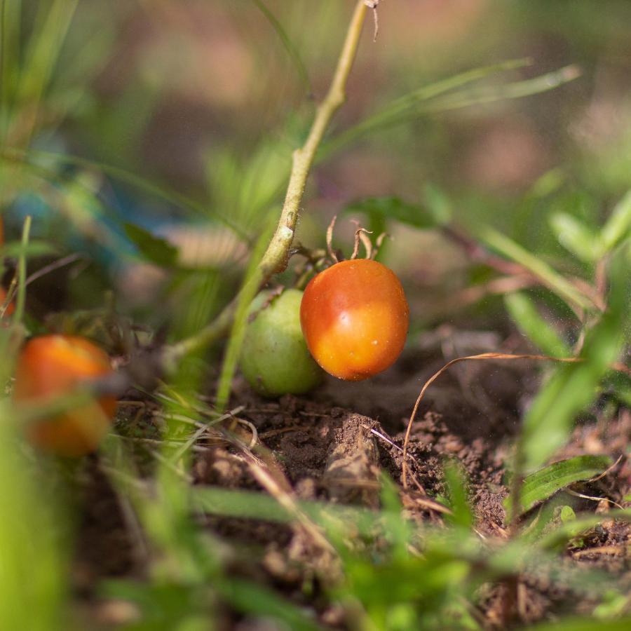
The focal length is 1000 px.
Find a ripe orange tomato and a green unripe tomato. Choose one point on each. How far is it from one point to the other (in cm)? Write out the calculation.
Ripe orange tomato: at (61, 378), depth ~ 30.2 cm
Green unripe tomato: at (279, 349), depth ~ 38.0 cm
Offset across the image ~ 6.3 cm
Depth offset = 38.0 - 30.2 = 7.8 cm
Distance = sqrt(offset across the image**2 + depth offset**2) = sqrt(6.3**2 + 7.8**2) = 10.0 cm
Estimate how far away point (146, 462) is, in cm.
31.3
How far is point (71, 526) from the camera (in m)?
0.280
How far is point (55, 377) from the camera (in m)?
0.301
